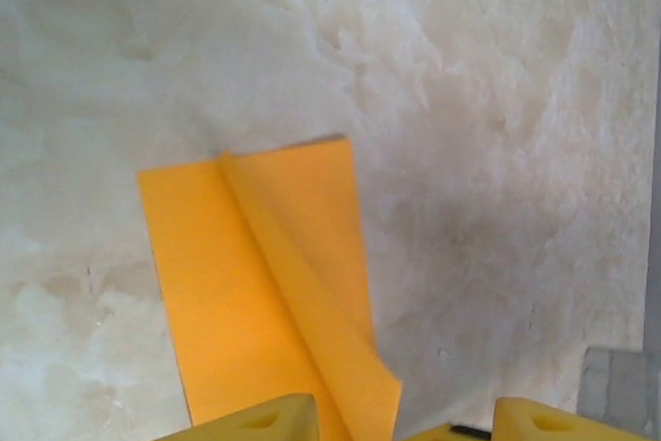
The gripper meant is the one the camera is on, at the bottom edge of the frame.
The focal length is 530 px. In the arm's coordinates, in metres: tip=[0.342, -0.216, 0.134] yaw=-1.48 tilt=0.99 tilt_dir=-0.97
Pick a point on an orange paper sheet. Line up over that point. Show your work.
Orange paper sheet: at (257, 233)
Spot straight below the gripper: (110, 330)
Error right in the image ~ 0.051 m
Error up in the image ~ 0.030 m
Image right, in the arm's axes = (cos(yaw), sin(yaw)) = (cos(-1.48), sin(-1.48)) = (0.091, -0.996)
Image up, in the arm's axes = (-sin(yaw), cos(yaw)) = (0.996, 0.091)
Move = error right * image right + error up * image up = 0.051 * (0.091, -0.996) + 0.030 * (0.996, 0.091) = (0.035, -0.048) m
Target = tip + move = (0.342, -0.216) + (0.035, -0.048) = (0.377, -0.264) m
Length of the move = sqrt(0.035**2 + (-0.048)**2) = 0.059 m
Lined up before moving (within 0.02 m)? 0.059 >= 0.02, so no
